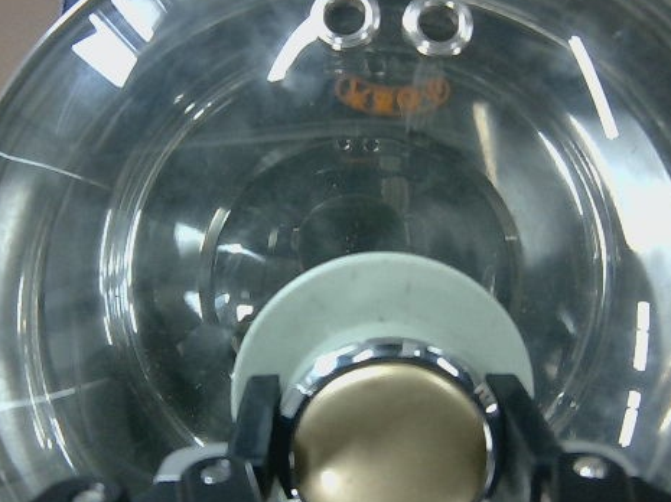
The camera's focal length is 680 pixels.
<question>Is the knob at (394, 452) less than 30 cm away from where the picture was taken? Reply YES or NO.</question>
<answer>YES</answer>
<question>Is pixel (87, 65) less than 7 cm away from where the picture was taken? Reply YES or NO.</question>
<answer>NO</answer>
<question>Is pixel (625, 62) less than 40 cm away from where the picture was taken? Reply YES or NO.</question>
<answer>YES</answer>
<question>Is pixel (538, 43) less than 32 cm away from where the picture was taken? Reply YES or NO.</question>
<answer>YES</answer>
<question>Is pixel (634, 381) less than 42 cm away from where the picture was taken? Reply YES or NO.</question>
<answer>YES</answer>
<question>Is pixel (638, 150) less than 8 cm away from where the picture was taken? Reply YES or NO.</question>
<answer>NO</answer>
